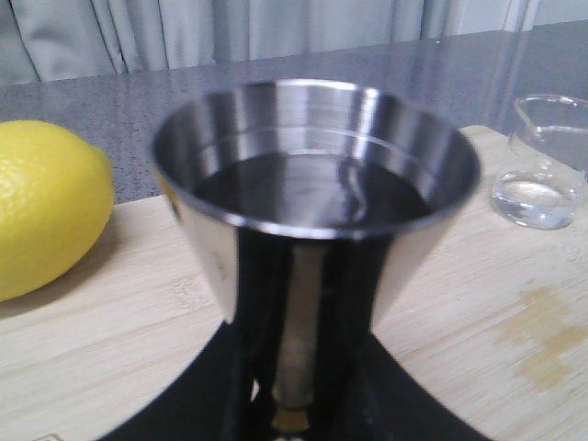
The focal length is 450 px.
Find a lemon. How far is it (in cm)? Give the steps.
Location: (46, 207)
Edges: (57, 125), (57, 277)
Span in the image = 277 - 125 = 152 px
Real span ≈ 6.5 cm
Distance = focal length * real span / span in the image = 450 * 6.5 / 152 = 19.2 cm
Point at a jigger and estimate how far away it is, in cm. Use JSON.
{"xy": [312, 211], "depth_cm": 9.3}
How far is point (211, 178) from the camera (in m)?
0.090
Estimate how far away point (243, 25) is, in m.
0.595
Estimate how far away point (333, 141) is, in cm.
9.5
